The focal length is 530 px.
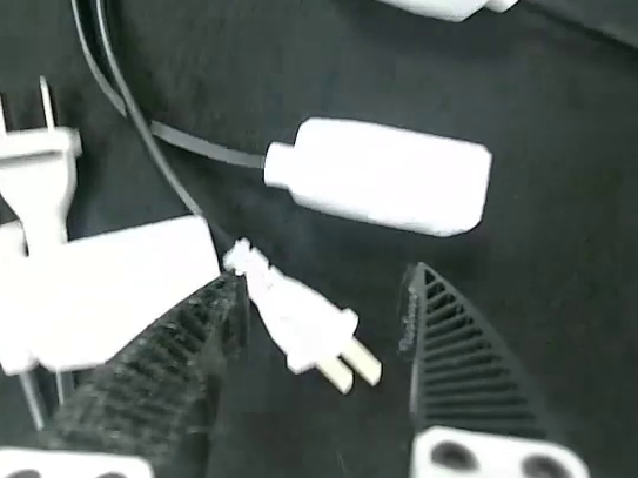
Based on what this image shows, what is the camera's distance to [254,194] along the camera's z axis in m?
0.154

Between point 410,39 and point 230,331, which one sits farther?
point 410,39

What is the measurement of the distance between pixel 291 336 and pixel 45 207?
74 mm

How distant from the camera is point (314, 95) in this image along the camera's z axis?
15.5cm

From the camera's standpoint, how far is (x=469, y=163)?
13.5 cm

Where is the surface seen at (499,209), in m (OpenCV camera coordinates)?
(0.054, -0.009, 0.162)

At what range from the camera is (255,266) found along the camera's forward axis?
0.142 m

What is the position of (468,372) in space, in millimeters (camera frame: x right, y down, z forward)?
(26, 24, 97)

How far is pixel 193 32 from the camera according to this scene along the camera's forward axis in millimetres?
152

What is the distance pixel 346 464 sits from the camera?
159 millimetres

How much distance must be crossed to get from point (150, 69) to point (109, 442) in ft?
0.352

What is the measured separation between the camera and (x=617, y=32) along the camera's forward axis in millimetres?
164

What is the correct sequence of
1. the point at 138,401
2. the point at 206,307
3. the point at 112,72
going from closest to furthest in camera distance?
the point at 138,401 < the point at 206,307 < the point at 112,72

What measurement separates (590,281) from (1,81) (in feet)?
0.593

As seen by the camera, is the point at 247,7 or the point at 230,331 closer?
the point at 230,331

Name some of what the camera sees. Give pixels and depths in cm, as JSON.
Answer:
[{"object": "white outlet socket", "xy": [380, 175], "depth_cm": 13.5}, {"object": "white block", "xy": [102, 289], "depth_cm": 12.9}, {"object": "small white two-prong plug", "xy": [300, 329], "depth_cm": 14.0}]

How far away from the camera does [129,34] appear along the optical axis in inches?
5.89

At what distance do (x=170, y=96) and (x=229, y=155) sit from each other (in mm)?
24
